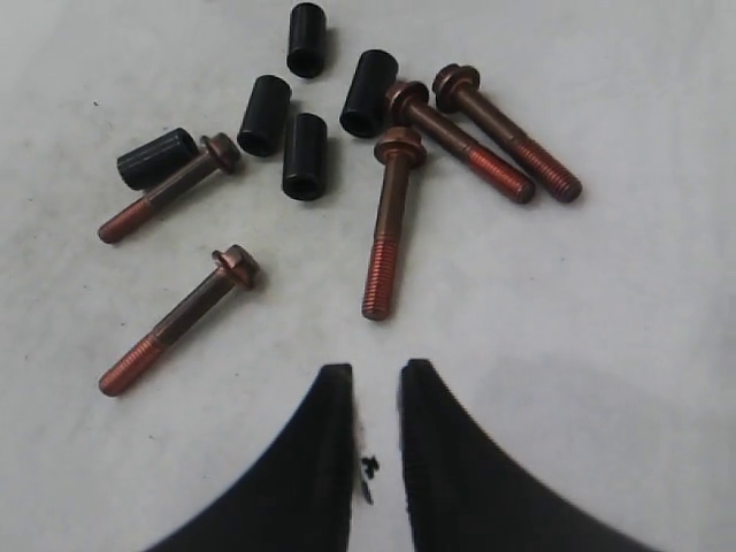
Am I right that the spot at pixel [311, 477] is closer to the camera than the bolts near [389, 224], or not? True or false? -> True.
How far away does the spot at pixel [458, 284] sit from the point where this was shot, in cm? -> 18.5
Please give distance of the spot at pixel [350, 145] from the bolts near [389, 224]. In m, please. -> 0.052
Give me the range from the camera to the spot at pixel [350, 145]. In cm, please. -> 23.4
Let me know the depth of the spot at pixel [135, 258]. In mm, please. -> 244
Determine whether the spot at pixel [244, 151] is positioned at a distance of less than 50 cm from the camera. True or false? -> True.
